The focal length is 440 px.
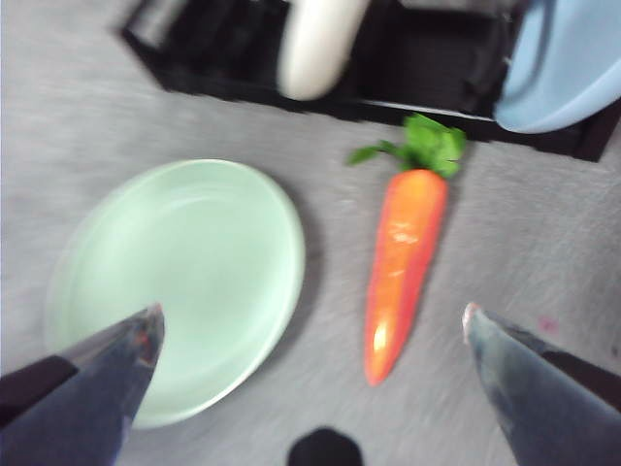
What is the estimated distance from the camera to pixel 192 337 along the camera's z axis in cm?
32.7

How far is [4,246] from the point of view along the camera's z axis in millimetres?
418

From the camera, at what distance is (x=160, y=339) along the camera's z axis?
12.6 centimetres

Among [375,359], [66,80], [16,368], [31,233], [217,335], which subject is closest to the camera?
[375,359]

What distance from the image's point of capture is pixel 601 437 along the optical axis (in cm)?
8.1

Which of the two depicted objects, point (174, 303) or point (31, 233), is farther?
point (31, 233)

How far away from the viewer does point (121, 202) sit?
0.400 meters

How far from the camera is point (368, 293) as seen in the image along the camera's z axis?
308 millimetres

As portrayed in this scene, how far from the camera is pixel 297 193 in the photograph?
1.170ft

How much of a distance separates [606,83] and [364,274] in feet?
0.591

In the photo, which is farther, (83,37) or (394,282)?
(83,37)

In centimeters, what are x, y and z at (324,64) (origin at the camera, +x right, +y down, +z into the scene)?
(0.4, -11.5, 30.2)

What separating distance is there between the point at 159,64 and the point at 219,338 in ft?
0.889

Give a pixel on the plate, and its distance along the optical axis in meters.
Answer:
(175, 282), 0.350 meters

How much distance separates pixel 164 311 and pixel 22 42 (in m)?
0.455

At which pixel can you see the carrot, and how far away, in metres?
(404, 262), 0.279 metres

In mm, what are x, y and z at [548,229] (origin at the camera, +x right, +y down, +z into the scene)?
(153, -1, 293)

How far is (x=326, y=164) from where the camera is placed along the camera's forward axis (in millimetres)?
361

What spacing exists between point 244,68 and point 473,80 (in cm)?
20.5
